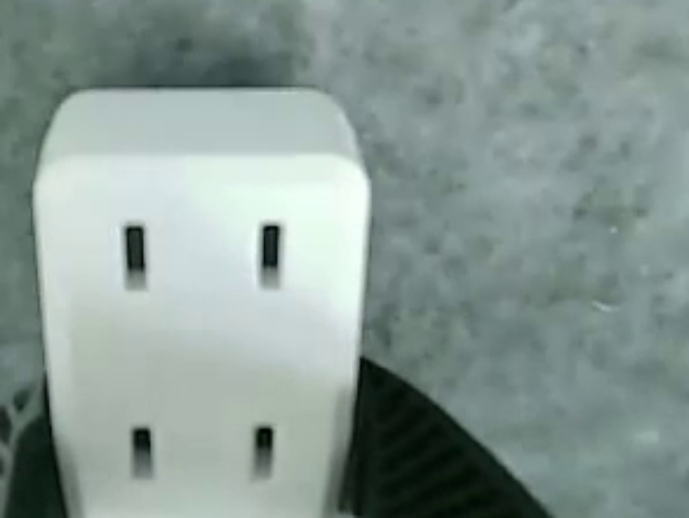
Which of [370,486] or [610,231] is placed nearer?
[370,486]

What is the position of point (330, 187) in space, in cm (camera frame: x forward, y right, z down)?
(9.6, -0.1, -0.6)

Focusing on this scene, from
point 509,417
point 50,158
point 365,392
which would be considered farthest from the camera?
point 509,417

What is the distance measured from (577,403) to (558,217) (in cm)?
2.9

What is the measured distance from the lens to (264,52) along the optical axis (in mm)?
111

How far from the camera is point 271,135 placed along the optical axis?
9.8 cm

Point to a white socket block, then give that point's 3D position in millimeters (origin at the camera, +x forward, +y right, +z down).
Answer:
[201, 337], at (102, -14, 8)

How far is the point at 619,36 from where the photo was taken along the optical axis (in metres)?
0.121

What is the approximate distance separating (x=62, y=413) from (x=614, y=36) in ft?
0.236

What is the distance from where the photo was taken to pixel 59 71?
107 mm

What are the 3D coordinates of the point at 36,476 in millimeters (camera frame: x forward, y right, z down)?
(105, -31, 22)

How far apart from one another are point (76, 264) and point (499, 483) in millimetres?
45

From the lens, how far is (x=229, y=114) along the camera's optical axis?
101 mm

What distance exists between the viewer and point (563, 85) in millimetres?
122

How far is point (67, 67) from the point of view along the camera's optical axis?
4.21 inches

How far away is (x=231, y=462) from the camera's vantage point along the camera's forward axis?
4.32 inches

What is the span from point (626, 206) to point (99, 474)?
7.0cm

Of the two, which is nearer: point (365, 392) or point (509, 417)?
point (365, 392)
